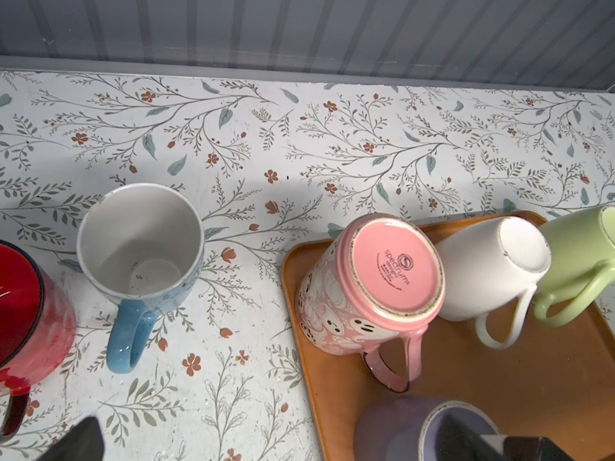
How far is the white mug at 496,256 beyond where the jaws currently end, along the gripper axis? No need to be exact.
7 in
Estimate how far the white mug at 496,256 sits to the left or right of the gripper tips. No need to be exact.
8 in to the right
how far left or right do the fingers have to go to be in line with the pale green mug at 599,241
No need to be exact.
12 in to the right
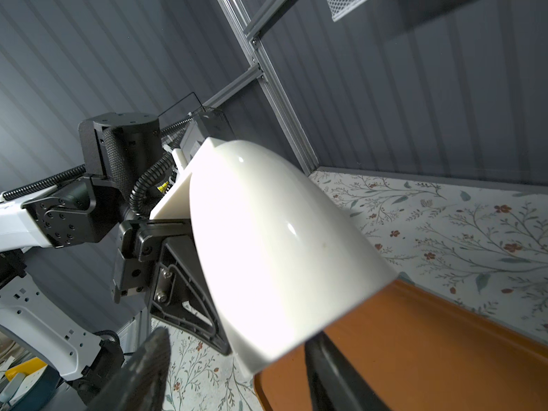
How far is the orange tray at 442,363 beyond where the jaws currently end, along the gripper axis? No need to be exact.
4 in
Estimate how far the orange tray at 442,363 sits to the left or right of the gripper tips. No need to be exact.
9 in to the right
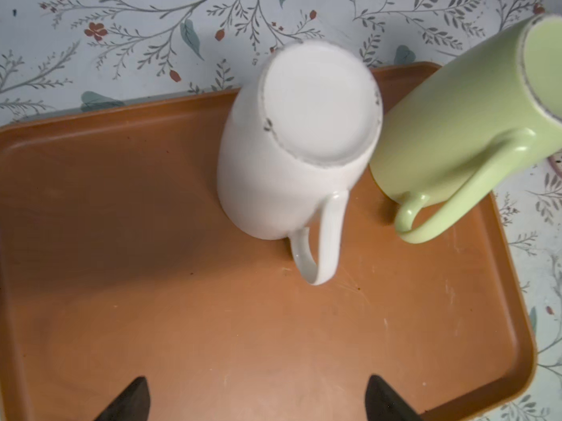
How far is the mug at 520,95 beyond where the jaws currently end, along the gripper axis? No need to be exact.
3 in
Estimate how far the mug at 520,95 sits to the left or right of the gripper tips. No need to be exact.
5 in to the right
